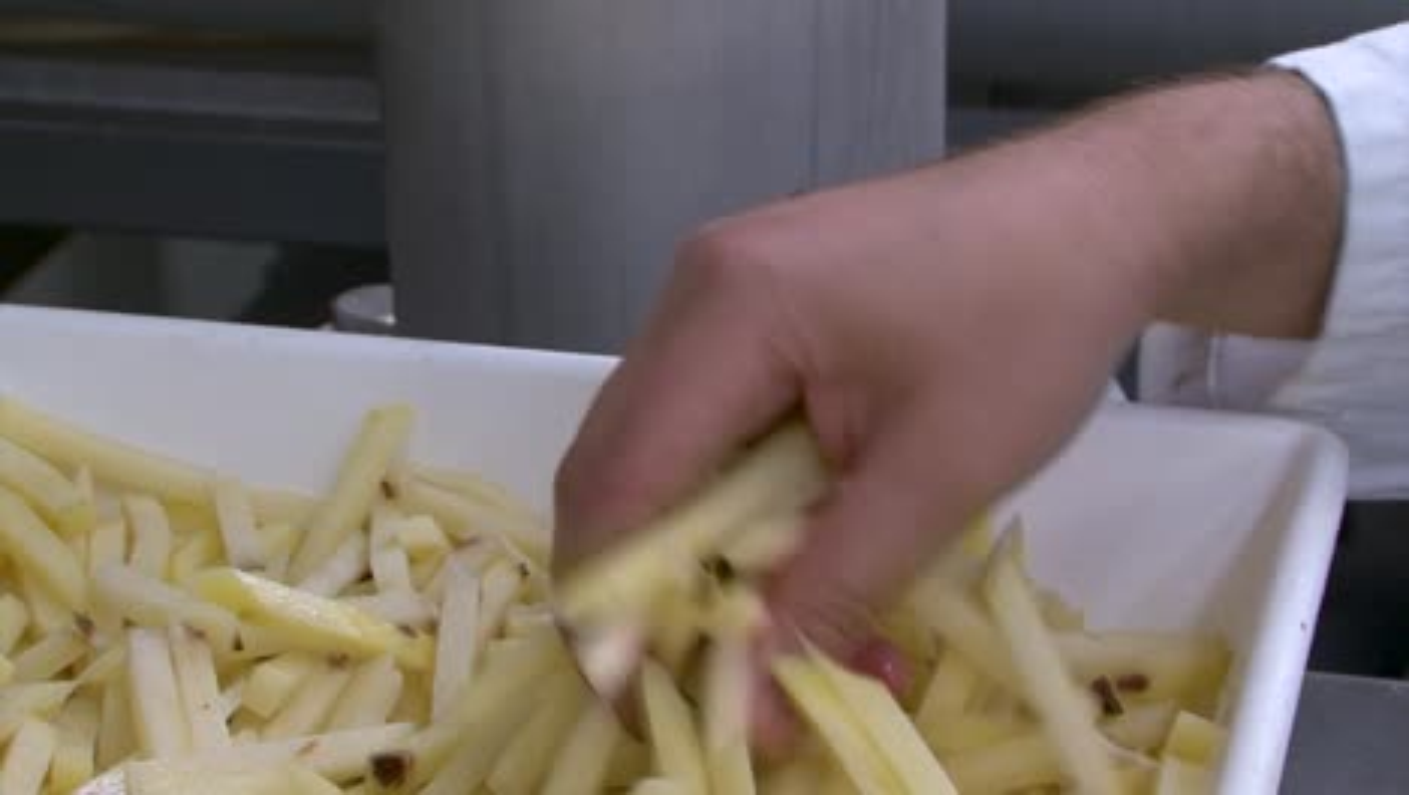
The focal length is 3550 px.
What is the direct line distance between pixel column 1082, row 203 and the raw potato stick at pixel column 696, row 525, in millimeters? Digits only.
113

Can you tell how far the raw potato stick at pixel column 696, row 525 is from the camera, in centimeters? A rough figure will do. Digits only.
70

